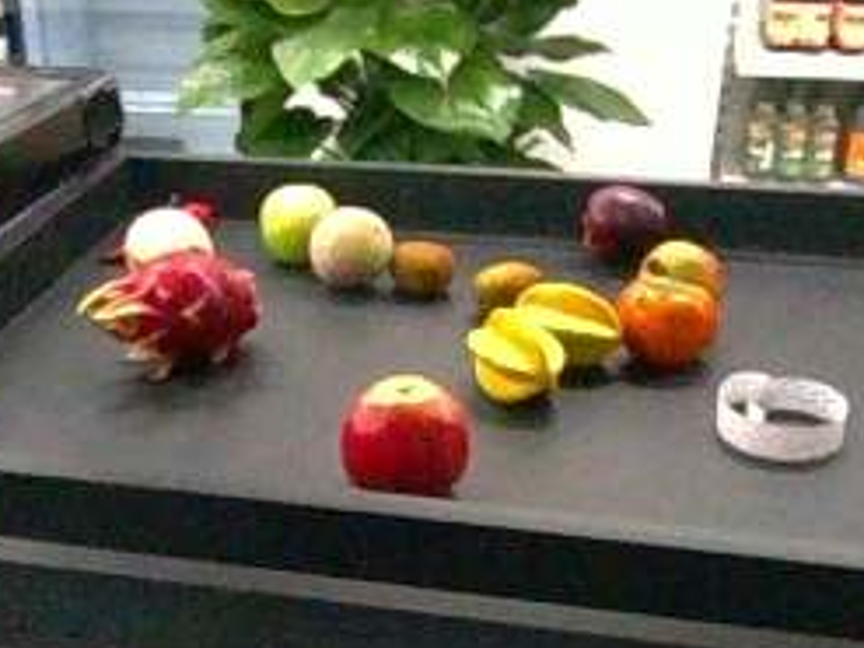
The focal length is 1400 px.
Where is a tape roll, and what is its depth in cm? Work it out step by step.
Pixel: (778, 418)
Endpoints: (718, 416), (848, 416)
Size in pixels = 848 - 718 = 130 px
True size ≈ 10.2 cm
Depth = focal length · true size / size in pixels = 1400 · 10.2 / 130 = 109.8 cm
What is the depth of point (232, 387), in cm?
124.6
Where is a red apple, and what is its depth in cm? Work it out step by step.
Pixel: (404, 436)
Endpoints: (341, 428), (470, 440)
Size in pixels = √((470 - 341)² + (440 - 428)²) = 130 px
True size ≈ 9.9 cm
Depth = focal length · true size / size in pixels = 1400 · 9.9 / 130 = 106.6 cm
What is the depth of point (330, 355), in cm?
130.2
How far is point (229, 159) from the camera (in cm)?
161.8
